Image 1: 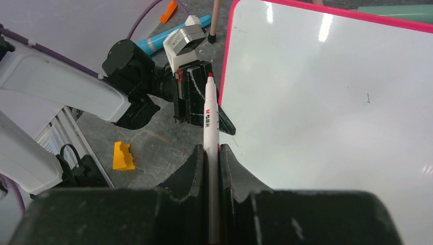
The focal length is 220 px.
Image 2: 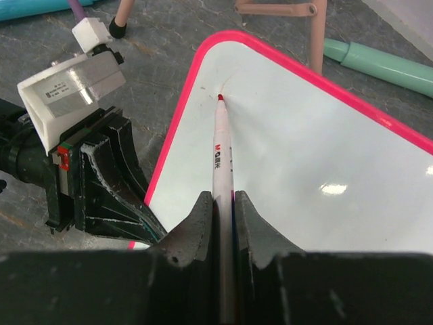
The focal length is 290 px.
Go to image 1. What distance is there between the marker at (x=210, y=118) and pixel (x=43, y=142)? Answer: 73.8 cm or so.
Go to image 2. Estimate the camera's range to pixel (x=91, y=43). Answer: Close to 20.4 cm.
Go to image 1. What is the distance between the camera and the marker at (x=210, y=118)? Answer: I'd estimate 14.7 cm.
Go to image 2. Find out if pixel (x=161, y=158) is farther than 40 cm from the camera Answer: no
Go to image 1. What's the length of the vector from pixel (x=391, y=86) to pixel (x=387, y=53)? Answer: My estimate is 3.1 cm.
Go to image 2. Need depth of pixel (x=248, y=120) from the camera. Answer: That's 18.5 cm.
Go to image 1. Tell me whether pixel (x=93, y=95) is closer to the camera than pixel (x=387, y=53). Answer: no
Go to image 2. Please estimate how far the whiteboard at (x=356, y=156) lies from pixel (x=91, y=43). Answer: About 18.9 cm.
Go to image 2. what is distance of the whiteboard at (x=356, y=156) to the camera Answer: 16.9 cm.
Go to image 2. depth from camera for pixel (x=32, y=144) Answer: About 22.8 cm from the camera.
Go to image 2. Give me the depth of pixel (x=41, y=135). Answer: About 19.5 cm.
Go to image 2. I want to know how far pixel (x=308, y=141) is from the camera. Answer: That's 17.7 cm.
